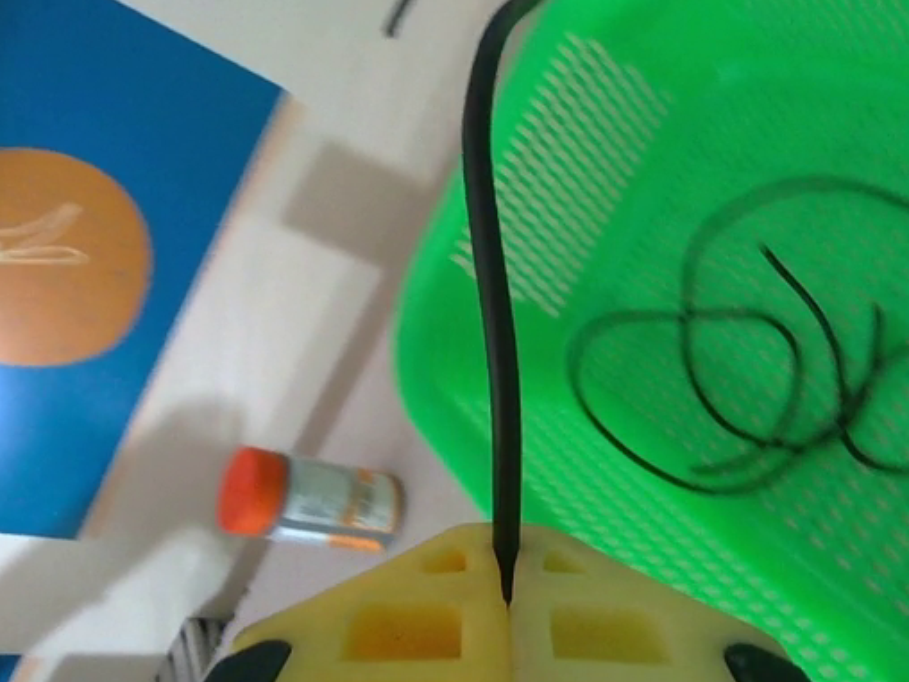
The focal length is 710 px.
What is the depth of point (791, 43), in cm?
32.2
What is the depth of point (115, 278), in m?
0.513
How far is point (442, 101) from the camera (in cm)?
58.2
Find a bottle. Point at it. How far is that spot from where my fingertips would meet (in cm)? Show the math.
Where the fingertips would meet: pixel (507, 563), depth ≈ 9.4 cm
Bottle: pixel (280, 498), depth ≈ 41.1 cm
Forward = object depth - fingertip depth = 41.1 - 9.4 = 31.7 cm
Right of the fingertips ≈ -12.9 cm
Down from the fingertips ≈ 7.6 cm
Distance = √(forward² + right² + down²) = √(31.7² + (-12.9)² + 7.6²) = 35.1 cm
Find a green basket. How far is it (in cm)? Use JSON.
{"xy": [748, 34], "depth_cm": 33.5}
